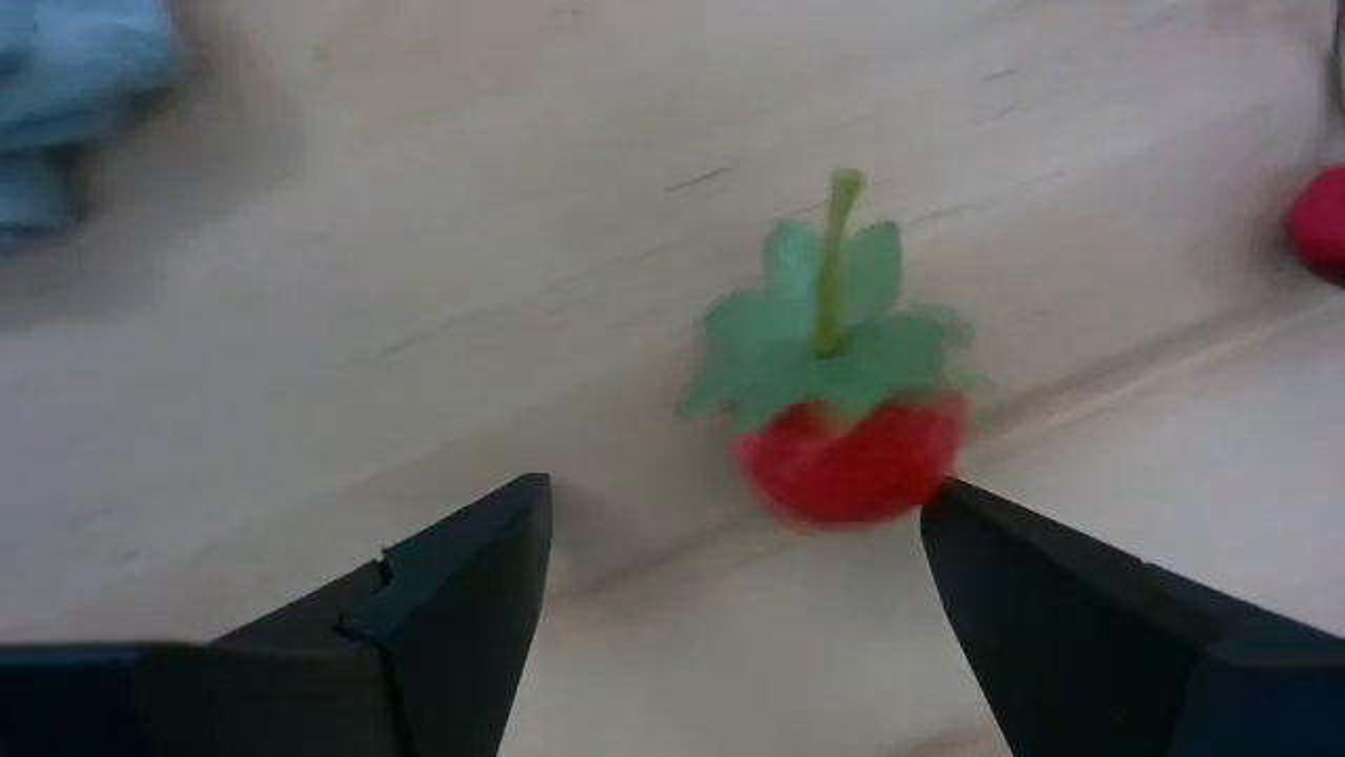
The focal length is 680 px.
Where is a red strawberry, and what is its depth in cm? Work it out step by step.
Pixel: (852, 476)
Edge pixels: (743, 469), (955, 457)
Span in pixels = √((955 - 743)² + (469 - 457)²) = 212 px
Physical span ≈ 2.9 cm
Depth = focal length × physical span / span in pixels = 680 × 2.9 / 212 = 9.3 cm
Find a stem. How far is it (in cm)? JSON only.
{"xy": [847, 179], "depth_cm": 10.2}
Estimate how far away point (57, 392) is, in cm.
10.4
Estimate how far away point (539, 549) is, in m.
0.098
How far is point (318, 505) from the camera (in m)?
0.111
